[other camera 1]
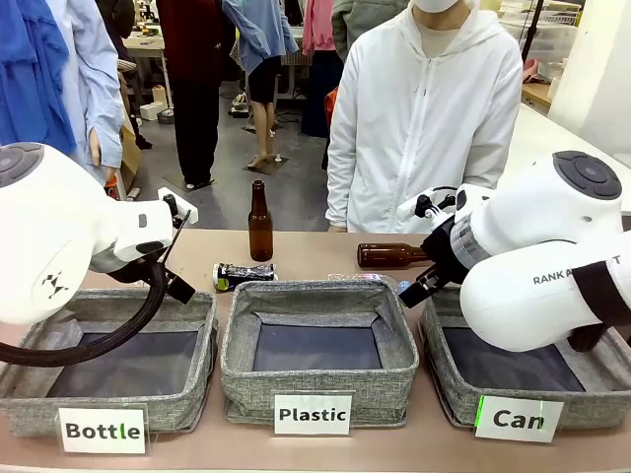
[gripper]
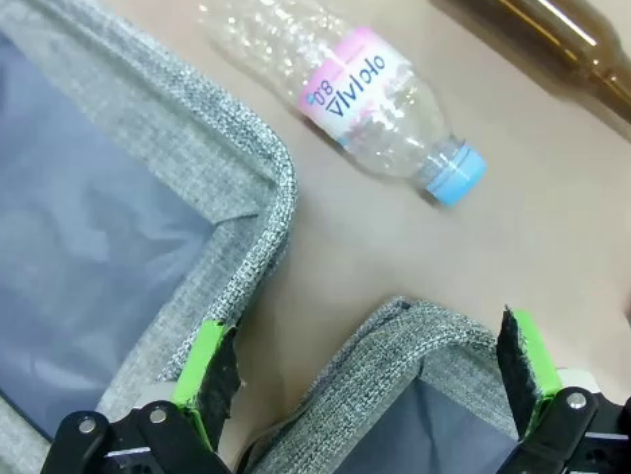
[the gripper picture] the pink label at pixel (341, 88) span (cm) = 6
